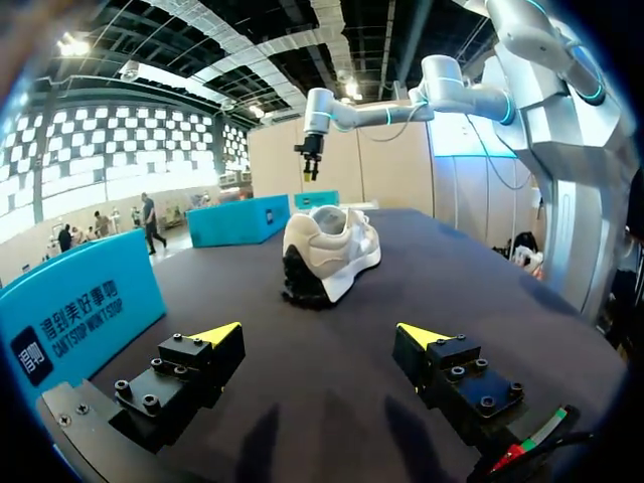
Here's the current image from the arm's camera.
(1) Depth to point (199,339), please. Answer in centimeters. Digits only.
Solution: 7.5
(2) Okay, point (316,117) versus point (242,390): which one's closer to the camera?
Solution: point (242,390)
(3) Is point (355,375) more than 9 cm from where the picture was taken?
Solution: yes
